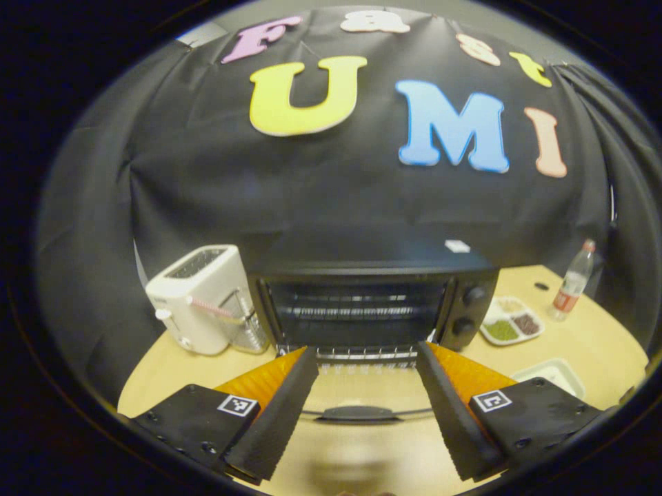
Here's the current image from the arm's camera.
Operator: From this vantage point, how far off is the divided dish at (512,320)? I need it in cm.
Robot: 33.5cm
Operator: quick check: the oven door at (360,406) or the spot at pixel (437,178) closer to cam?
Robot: The oven door at (360,406)
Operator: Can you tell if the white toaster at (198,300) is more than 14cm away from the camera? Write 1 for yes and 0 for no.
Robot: 1
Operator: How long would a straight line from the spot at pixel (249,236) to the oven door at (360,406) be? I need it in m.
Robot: 0.557m
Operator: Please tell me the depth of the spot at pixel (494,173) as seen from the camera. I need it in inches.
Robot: 18.7in
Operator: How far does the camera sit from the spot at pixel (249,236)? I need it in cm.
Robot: 62.1cm
